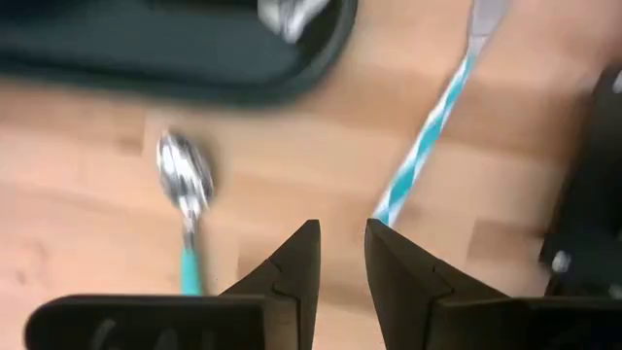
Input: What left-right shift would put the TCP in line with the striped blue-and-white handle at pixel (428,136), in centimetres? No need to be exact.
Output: 7 centimetres to the right
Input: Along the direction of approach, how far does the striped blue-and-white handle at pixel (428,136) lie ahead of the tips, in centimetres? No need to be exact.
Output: about 11 centimetres
